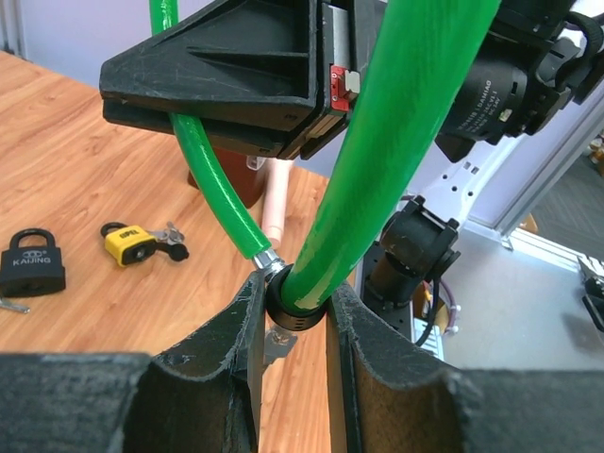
### distance camera the spot at pixel column 125, row 186
56.7 centimeters.

### How much depth separates the yellow padlock at pixel column 129, row 244 from the spot at pixel column 530, row 202?
30.8 centimeters.

### I'm trying to figure out how much farther back the black padlock at pixel column 33, row 264 is than the spot at pixel column 312, row 250. Any idea?
31.4 centimeters.

### please estimate depth for the spot at pixel column 269, row 65
16.5 centimeters.

